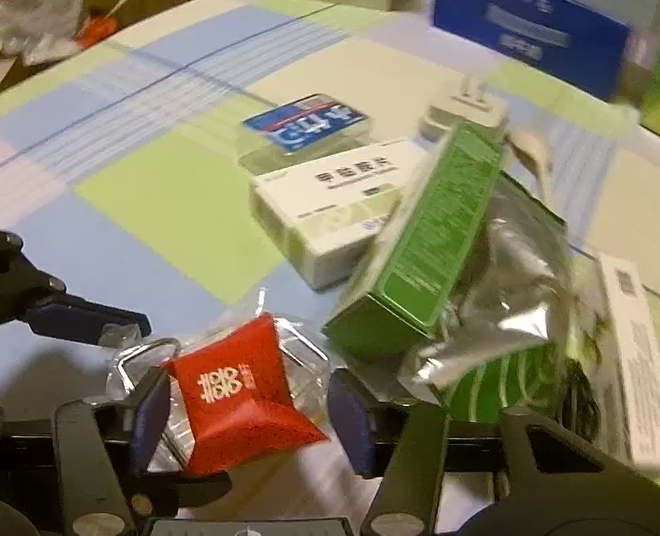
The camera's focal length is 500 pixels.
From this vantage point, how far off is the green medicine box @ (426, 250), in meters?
0.200 meters.
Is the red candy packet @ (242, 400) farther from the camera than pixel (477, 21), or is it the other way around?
Pixel (477, 21).
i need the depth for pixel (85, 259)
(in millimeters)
258 millimeters.
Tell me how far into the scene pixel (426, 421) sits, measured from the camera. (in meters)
0.090 meters.
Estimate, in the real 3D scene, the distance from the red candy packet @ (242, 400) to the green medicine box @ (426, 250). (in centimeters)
10.1 centimeters.
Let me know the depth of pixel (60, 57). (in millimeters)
901 millimeters.
